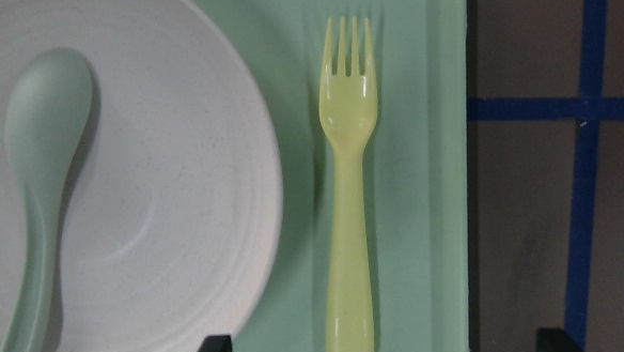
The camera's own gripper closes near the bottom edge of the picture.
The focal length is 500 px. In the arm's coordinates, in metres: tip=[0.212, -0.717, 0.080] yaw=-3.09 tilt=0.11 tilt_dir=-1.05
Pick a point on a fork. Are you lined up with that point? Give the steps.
Fork: at (347, 98)
Spot straight below the gripper: (379, 293)
Offset right in the image: about -0.013 m
Offset up in the image: about 0.085 m
Image right, in the arm's axes = (cos(yaw), sin(yaw)) = (cos(-3.09), sin(-3.09)) = (-0.999, -0.052)
Image up, in the arm's axes = (-sin(yaw), cos(yaw)) = (0.052, -0.999)
Move = offset right * image right + offset up * image up = -0.013 * (-0.999, -0.052) + 0.085 * (0.052, -0.999) = (0.017, -0.084) m
New position = tip + move = (0.212, -0.717) + (0.017, -0.084) = (0.229, -0.801) m
Length of the move = sqrt(0.017^2 + (-0.084)^2) = 0.086 m
Lined up (within 0.02 m)? 0.086 >= 0.02, so no
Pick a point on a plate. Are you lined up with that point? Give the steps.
Plate: at (174, 208)
Spot straight below the gripper: (379, 293)
Offset right in the image: about -0.091 m
Offset up in the image: about 0.040 m
Image right, in the arm's axes = (cos(yaw), sin(yaw)) = (cos(-3.09), sin(-3.09)) = (-0.999, -0.052)
Image up, in the arm's axes = (-sin(yaw), cos(yaw)) = (0.052, -0.999)
Move = offset right * image right + offset up * image up = -0.091 * (-0.999, -0.052) + 0.040 * (0.052, -0.999) = (0.093, -0.035) m
New position = tip + move = (0.212, -0.717) + (0.093, -0.035) = (0.305, -0.752) m
Length of the move = sqrt(0.093^2 + (-0.035)^2) = 0.099 m
Lined up (within 0.02 m)? 0.099 >= 0.02, so no
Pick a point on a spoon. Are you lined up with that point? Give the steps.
Spoon: at (50, 98)
Spot straight below the gripper: (379, 293)
Offset right in the image: about -0.138 m
Offset up in the image: about 0.087 m
Image right, in the arm's axes = (cos(yaw), sin(yaw)) = (cos(-3.09), sin(-3.09)) = (-0.999, -0.052)
Image up, in the arm's axes = (-sin(yaw), cos(yaw)) = (0.052, -0.999)
Move = offset right * image right + offset up * image up = -0.138 * (-0.999, -0.052) + 0.087 * (0.052, -0.999) = (0.142, -0.080) m
New position = tip + move = (0.212, -0.717) + (0.142, -0.080) = (0.354, -0.797) m
Length of the move = sqrt(0.142^2 + (-0.080)^2) = 0.163 m
Lined up (within 0.02 m)? 0.163 >= 0.02, so no
